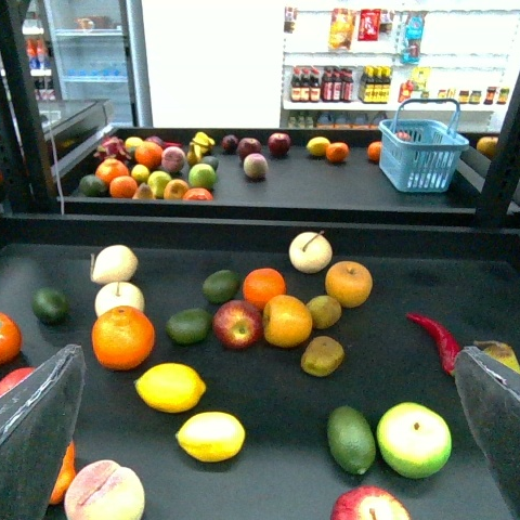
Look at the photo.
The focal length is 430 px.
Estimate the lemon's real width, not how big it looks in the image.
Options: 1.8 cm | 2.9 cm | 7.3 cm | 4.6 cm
7.3 cm
